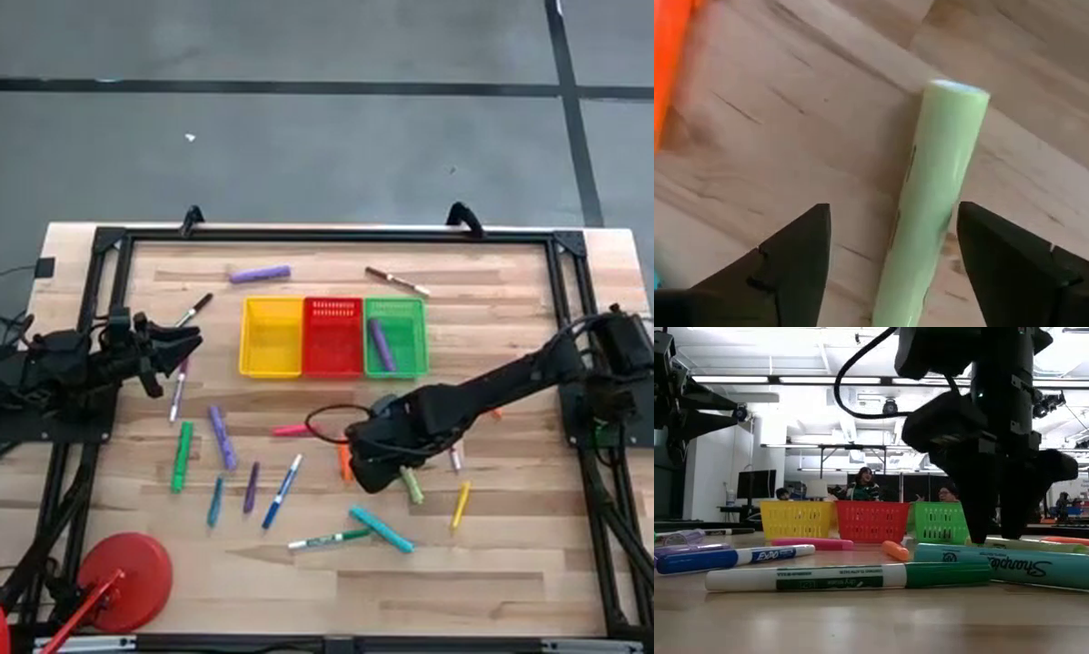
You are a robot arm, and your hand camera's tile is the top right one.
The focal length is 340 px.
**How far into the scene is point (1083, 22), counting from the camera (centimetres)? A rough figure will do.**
Estimated at 10 centimetres.

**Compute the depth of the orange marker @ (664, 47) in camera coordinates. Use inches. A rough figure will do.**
Maybe 4 inches.

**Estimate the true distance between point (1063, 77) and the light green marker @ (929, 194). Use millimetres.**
I'd say 54 millimetres.

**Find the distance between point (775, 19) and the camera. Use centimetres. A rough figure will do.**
Its depth is about 10 centimetres.

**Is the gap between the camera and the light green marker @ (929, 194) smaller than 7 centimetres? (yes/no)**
No

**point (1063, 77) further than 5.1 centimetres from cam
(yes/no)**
Yes

